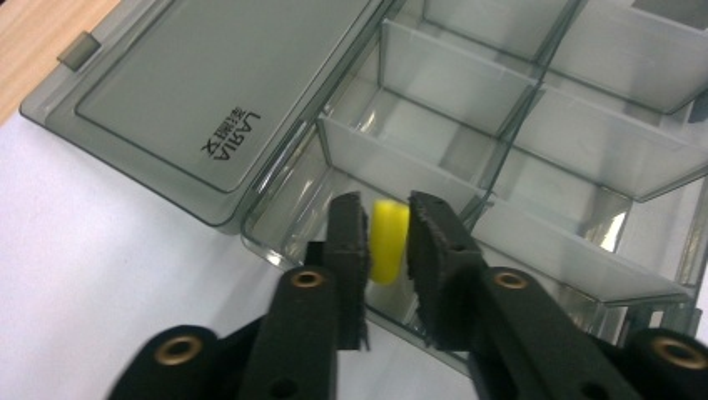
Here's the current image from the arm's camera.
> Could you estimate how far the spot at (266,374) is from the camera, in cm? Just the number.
4.7
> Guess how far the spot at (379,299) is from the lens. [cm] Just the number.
14.7
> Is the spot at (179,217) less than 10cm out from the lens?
No
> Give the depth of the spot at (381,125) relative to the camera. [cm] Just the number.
17.1
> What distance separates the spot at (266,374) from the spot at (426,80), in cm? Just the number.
14.0
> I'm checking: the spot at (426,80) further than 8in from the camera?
No
